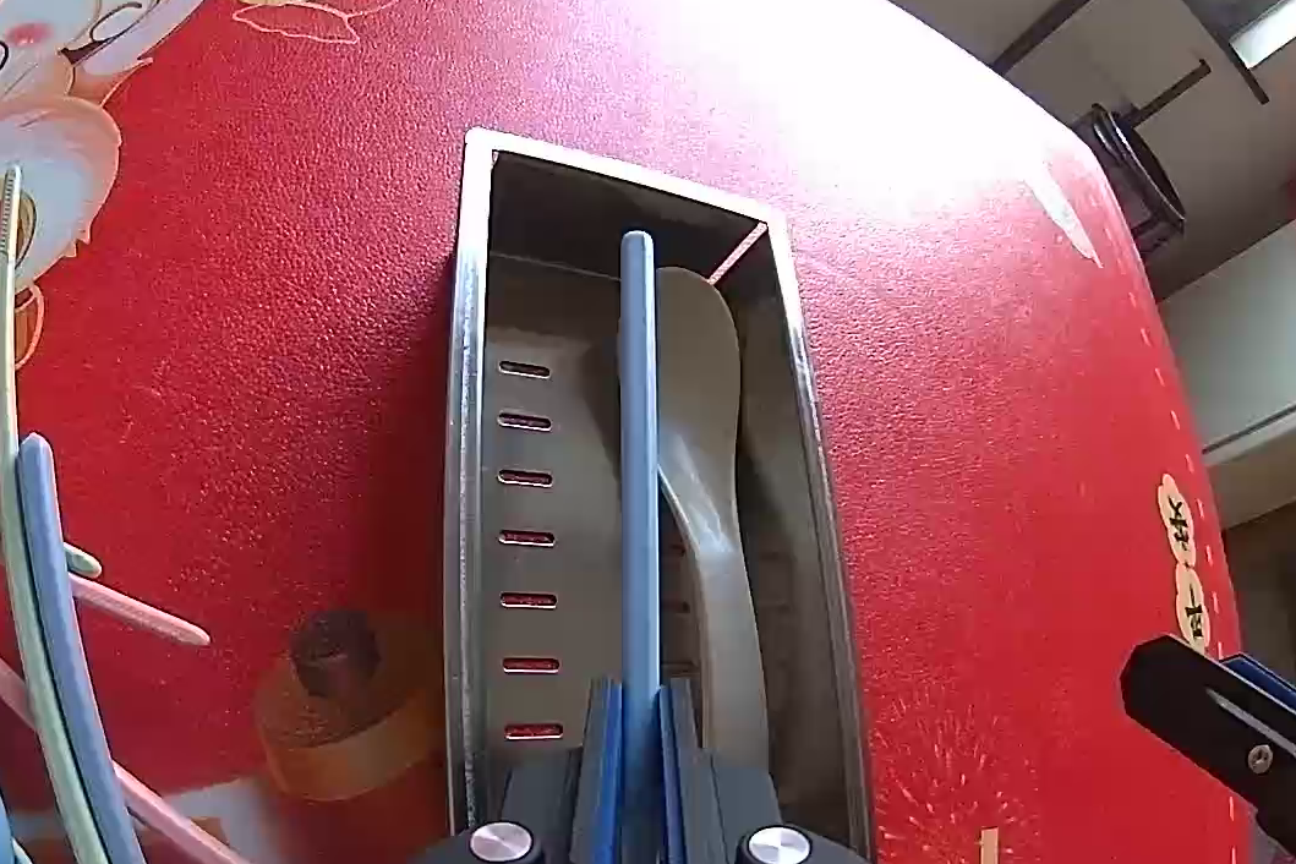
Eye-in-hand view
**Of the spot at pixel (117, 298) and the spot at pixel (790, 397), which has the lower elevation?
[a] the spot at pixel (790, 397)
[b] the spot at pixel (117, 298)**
[b]

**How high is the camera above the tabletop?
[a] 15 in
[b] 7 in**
[b]

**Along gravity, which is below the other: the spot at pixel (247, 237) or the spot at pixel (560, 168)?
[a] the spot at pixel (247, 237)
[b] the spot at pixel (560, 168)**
[a]

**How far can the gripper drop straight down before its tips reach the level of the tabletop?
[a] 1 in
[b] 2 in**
[b]

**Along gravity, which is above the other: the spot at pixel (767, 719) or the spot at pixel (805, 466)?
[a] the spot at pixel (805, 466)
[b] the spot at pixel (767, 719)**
[a]

